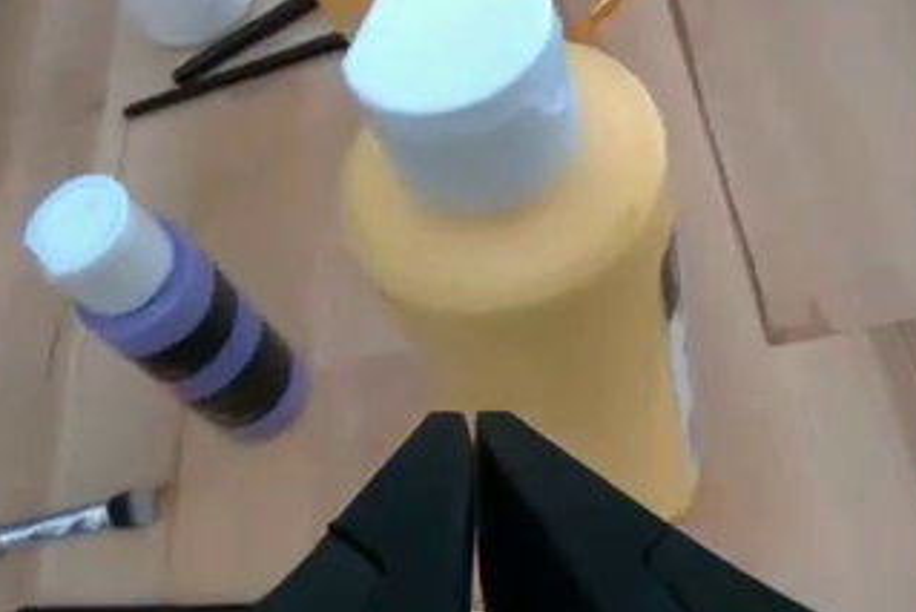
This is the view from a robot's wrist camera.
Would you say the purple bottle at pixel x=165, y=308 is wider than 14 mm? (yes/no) yes
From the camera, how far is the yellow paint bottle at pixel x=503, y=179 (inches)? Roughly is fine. 5 in.
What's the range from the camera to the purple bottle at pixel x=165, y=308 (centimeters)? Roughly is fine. The camera is 22 cm from the purple bottle at pixel x=165, y=308.
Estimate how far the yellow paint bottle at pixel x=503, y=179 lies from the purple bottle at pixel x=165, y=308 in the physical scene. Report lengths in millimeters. Close to 121 mm.
